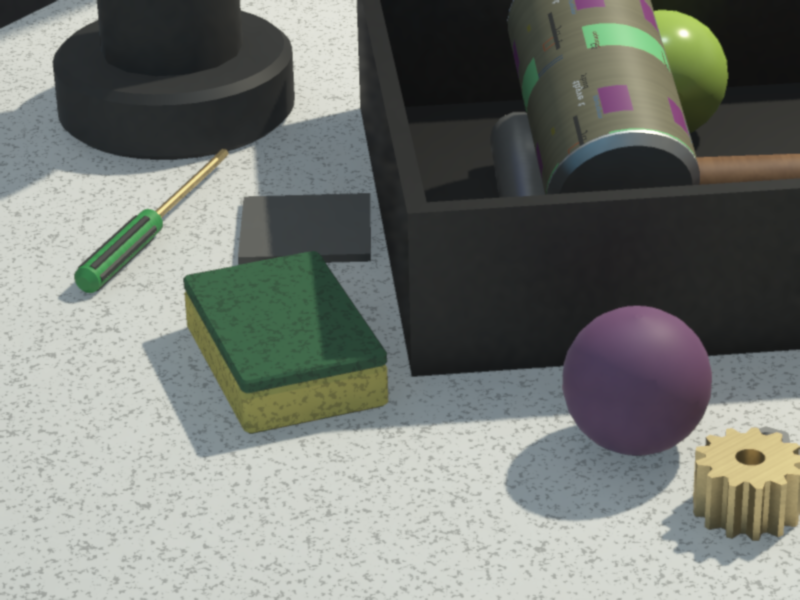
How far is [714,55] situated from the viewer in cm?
107.8

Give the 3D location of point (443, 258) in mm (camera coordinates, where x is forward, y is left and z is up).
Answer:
(903, -17, 16)

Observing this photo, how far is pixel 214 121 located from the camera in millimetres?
1098

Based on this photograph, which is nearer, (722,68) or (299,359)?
(299,359)

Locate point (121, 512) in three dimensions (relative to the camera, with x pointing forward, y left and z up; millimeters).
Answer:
(850, 104, -79)

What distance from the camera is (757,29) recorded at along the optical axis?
1144 millimetres

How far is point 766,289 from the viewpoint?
3.031 ft

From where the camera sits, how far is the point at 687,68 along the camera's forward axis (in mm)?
1069

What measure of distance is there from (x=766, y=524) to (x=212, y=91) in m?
0.39

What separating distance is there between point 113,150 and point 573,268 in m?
0.29

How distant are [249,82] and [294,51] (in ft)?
0.39

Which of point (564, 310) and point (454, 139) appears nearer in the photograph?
point (564, 310)

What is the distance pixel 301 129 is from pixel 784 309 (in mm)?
302

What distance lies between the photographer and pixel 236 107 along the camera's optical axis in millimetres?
1100

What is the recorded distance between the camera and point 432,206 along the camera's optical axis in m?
0.90

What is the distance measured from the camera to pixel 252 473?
0.87 metres

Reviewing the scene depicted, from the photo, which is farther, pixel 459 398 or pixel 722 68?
pixel 722 68
